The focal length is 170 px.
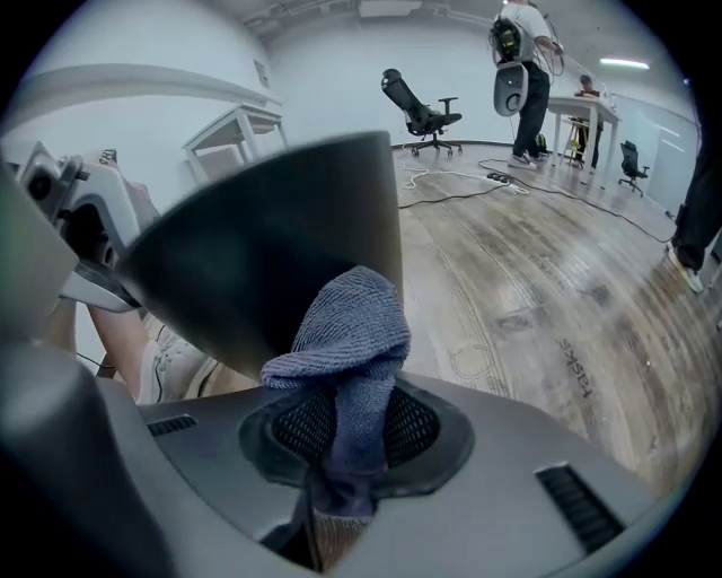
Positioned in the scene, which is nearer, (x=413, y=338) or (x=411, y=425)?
(x=411, y=425)

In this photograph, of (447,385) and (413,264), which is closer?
(447,385)

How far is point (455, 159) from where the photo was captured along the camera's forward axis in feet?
4.082

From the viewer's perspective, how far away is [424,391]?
0.235 feet

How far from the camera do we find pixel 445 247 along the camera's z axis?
0.387 meters

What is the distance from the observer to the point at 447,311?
26.9 cm

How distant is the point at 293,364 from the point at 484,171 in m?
1.421

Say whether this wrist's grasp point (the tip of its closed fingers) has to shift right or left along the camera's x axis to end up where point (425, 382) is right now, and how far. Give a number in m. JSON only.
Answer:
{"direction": "right", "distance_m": 0.043}

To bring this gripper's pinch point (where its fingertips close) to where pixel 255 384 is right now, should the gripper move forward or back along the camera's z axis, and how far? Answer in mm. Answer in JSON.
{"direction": "forward", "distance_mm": 139}

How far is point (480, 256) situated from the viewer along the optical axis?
33.9cm

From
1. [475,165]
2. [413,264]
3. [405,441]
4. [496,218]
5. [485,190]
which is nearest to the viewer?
[405,441]

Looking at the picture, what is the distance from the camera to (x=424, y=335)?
250 mm

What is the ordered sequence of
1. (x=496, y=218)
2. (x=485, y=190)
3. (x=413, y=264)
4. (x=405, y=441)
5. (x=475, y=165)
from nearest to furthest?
(x=405, y=441) < (x=413, y=264) < (x=496, y=218) < (x=485, y=190) < (x=475, y=165)

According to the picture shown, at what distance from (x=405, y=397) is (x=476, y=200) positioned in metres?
0.755

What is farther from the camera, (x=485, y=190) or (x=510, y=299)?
(x=485, y=190)

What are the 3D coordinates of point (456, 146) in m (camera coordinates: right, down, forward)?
(1.272, -1.830, 1.663)

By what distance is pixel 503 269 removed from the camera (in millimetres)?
298

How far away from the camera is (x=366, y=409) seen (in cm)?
7.7

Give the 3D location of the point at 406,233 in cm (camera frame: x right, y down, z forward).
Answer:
(13.8, -15.4, 46.8)

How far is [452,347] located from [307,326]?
229 millimetres

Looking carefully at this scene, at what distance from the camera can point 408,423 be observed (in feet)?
0.215

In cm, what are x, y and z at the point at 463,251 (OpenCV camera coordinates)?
(24.8, -8.5, 36.4)

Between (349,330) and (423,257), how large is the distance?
1.147 ft

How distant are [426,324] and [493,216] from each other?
47.6 centimetres

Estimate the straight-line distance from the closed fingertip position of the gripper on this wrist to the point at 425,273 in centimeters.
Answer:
28.8

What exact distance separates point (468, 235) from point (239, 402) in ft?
1.720

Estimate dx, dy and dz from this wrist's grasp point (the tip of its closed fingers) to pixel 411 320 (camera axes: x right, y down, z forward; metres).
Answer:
(0.095, 0.003, 0.169)
